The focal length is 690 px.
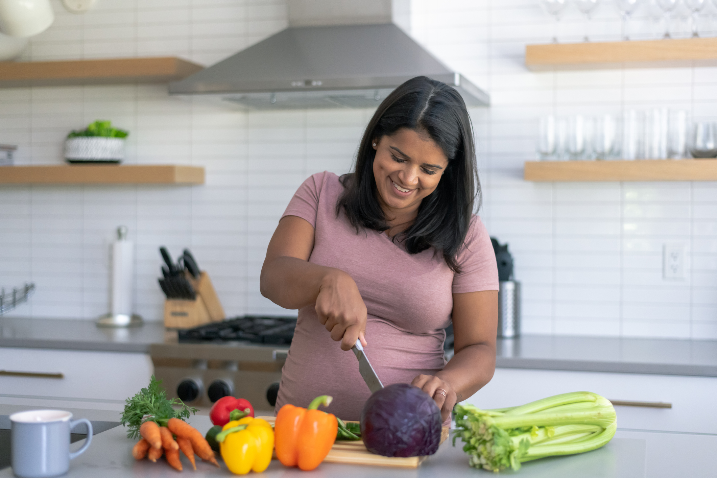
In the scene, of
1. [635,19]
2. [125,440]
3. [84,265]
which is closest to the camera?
[125,440]

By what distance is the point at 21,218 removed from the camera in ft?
10.5

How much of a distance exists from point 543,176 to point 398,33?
74 cm

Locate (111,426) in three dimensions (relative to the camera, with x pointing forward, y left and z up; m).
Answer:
(1.35, 0.48, -0.37)

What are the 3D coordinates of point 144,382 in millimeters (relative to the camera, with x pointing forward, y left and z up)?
(2467, 764, -512)

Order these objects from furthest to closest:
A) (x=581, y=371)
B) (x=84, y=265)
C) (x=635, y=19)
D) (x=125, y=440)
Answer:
(x=84, y=265) → (x=635, y=19) → (x=581, y=371) → (x=125, y=440)

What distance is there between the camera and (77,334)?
265cm

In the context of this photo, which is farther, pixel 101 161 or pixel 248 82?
pixel 101 161

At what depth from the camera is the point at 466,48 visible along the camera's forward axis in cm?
280

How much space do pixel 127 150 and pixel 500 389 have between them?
1950 millimetres

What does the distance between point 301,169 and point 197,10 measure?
0.84m

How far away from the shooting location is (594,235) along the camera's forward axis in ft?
8.82

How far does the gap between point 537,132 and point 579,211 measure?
353mm

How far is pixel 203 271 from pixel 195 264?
0.07 m

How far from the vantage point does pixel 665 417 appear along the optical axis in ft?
6.91

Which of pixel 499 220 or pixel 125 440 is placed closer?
pixel 125 440

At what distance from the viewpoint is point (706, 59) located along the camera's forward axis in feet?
7.80

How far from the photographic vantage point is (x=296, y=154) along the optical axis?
296 cm

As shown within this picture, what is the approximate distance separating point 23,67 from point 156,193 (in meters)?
0.75

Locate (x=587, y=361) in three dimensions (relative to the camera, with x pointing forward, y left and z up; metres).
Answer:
(2.15, -0.71, -0.38)

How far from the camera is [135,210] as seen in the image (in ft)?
10.2

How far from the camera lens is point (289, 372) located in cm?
149

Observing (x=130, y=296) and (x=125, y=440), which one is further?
(x=130, y=296)
